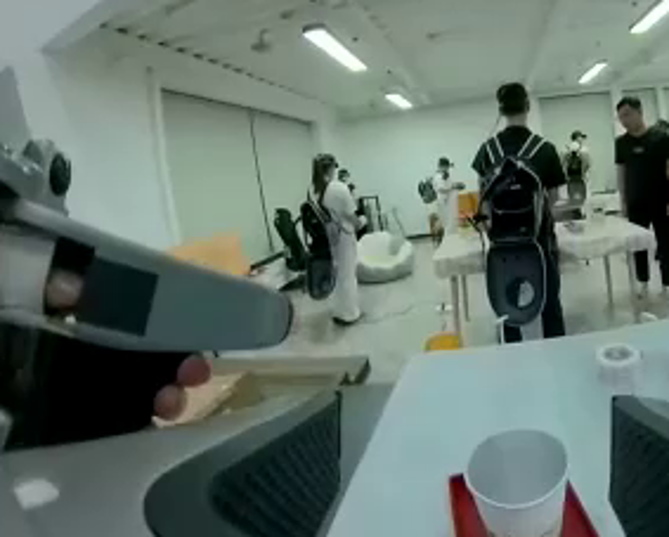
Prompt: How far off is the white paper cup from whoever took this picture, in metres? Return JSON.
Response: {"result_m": 0.22}

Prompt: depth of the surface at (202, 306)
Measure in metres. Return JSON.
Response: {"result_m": 0.13}

